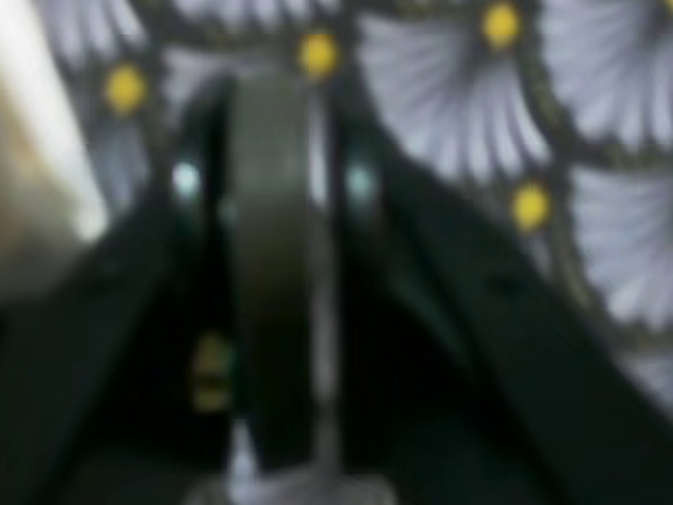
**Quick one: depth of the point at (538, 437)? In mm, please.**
Around 67 mm.

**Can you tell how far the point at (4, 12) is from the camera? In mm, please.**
Around 130 mm.

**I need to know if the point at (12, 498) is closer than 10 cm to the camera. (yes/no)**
Yes.

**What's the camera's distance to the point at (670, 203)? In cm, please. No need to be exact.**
Around 14 cm.

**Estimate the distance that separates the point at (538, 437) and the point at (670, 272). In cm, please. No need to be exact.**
Around 9 cm.

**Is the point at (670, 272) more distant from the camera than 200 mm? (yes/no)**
No.

